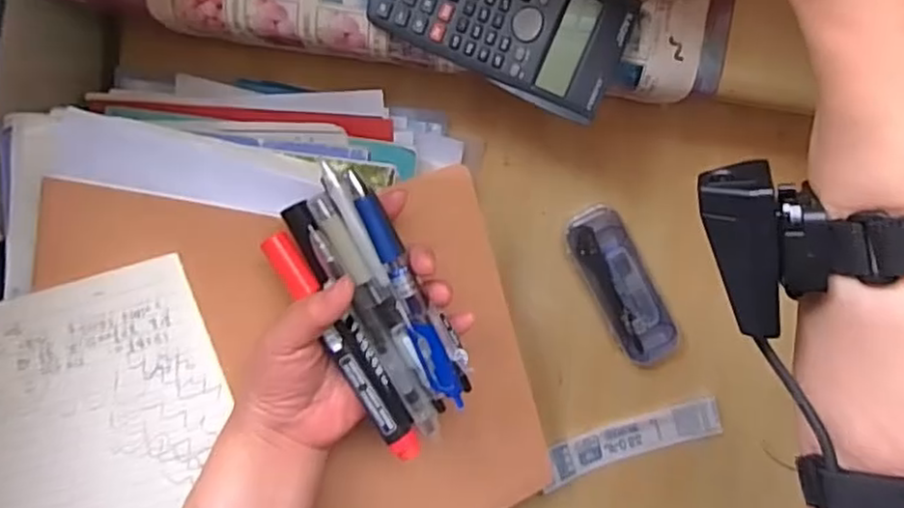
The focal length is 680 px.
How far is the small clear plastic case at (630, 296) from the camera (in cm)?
52.7
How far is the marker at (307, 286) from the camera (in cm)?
38.0
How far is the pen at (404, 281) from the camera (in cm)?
37.9
